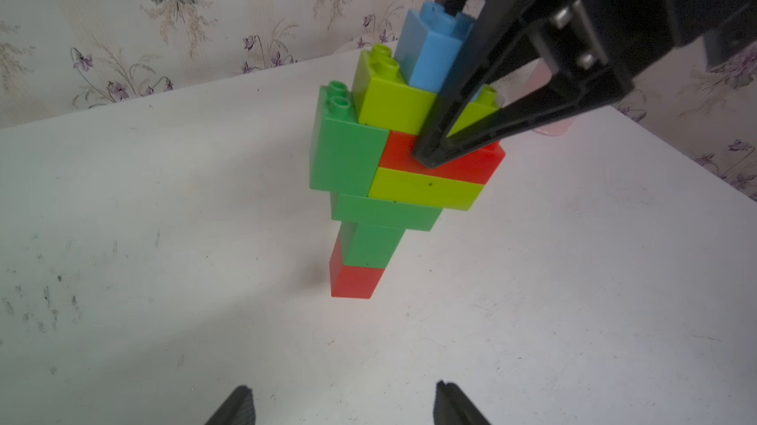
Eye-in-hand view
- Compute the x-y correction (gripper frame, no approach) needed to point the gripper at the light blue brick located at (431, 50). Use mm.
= right: 28 and up: 94
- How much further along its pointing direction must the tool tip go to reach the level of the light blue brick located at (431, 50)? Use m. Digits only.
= 0.055
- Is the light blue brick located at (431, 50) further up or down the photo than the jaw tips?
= up
